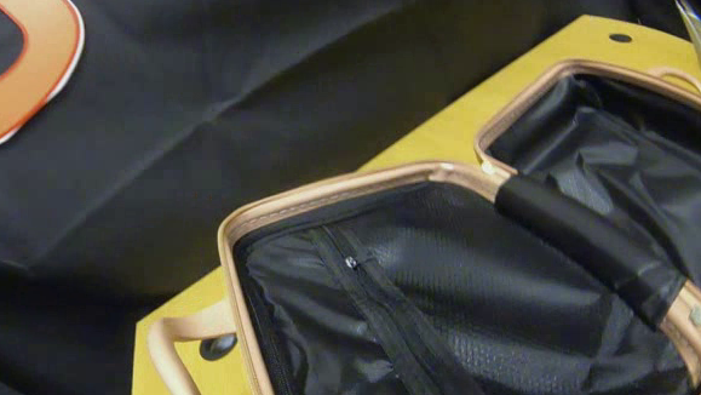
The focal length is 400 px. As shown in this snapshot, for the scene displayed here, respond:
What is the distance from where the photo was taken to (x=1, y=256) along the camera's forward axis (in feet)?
1.113

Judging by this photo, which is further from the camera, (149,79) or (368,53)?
(368,53)

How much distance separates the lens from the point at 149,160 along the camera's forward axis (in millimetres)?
405

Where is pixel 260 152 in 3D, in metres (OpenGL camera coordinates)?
(-0.106, 0.064, -0.463)

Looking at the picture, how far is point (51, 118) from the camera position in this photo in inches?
13.29

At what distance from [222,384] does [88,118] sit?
1.185 feet

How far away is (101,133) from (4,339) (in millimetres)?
391

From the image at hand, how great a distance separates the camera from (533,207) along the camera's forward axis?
10.76 inches

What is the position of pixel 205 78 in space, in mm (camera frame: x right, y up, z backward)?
(-153, 161, -406)

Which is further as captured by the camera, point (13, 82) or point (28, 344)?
point (28, 344)

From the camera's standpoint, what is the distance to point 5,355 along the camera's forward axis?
359mm

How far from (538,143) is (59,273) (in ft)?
1.978

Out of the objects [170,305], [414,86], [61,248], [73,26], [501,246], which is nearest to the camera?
[501,246]

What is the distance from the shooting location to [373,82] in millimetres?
493

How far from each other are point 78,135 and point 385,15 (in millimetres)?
418

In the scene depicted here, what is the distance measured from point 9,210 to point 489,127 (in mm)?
548

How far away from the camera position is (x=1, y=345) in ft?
1.168

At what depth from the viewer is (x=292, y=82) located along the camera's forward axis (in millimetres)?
449

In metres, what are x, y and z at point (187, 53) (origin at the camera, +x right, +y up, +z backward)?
(-0.167, 0.193, -0.388)

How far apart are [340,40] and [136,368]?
1.711ft

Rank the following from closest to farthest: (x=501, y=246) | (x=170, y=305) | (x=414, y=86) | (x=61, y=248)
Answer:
(x=501, y=246) < (x=61, y=248) < (x=170, y=305) < (x=414, y=86)

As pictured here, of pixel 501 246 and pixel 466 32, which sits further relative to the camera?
pixel 466 32

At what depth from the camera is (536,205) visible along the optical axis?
0.893ft
